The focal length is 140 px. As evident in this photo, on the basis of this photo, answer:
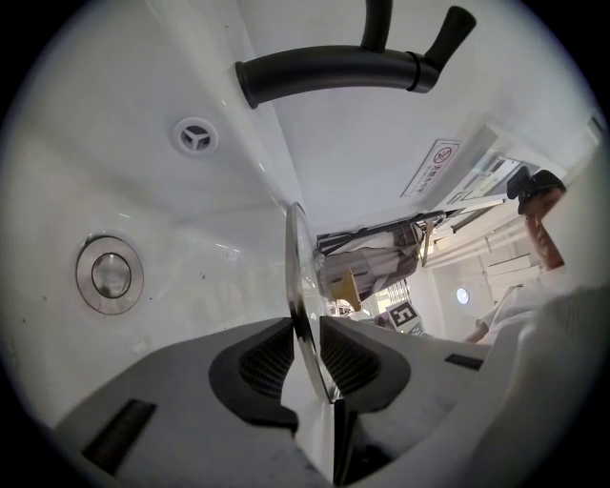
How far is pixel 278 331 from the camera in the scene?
0.08 m

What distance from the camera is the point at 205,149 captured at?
0.08 meters

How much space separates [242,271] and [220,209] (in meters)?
0.13

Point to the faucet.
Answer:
(334, 71)

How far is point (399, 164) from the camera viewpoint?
1.006ft

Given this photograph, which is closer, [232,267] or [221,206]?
[221,206]

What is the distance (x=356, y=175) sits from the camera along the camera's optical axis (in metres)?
0.33

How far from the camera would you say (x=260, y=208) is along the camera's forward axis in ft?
0.54

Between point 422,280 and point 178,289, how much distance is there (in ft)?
20.26

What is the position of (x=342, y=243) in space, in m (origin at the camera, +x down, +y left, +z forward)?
(-0.009, -0.169, 0.636)

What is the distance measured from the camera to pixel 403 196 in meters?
0.46

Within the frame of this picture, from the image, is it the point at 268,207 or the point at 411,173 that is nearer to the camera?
the point at 268,207

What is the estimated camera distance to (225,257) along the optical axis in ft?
0.66

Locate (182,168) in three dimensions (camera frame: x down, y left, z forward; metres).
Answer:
(-0.058, 0.091, 0.080)

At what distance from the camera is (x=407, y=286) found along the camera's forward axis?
170.71 inches

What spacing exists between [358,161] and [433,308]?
20.447ft

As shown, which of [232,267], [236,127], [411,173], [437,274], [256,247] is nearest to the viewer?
[236,127]

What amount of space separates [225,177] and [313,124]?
17.9cm

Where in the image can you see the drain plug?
[109,274]
